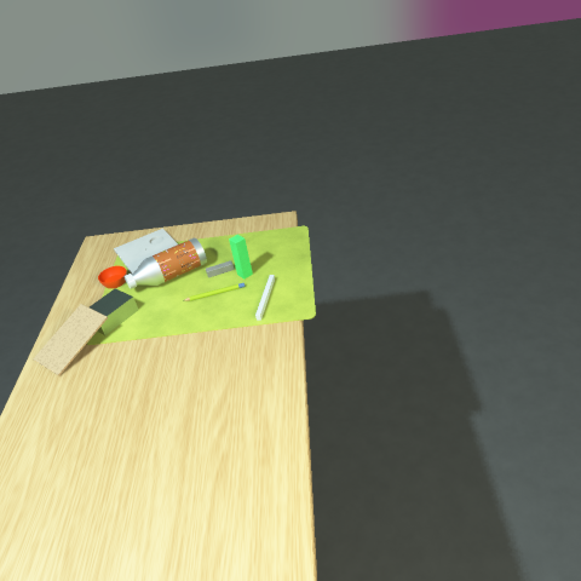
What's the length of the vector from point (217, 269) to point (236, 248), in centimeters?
8.7
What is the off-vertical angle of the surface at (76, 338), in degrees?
73
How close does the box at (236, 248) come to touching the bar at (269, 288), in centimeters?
4.6
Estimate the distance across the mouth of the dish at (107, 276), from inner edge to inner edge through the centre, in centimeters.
5.8
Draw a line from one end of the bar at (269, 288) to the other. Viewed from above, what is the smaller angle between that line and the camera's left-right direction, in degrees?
79
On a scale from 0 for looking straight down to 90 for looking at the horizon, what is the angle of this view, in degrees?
52
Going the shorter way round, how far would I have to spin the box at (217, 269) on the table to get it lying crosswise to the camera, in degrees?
20
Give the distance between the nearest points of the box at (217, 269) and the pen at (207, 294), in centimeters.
5.6
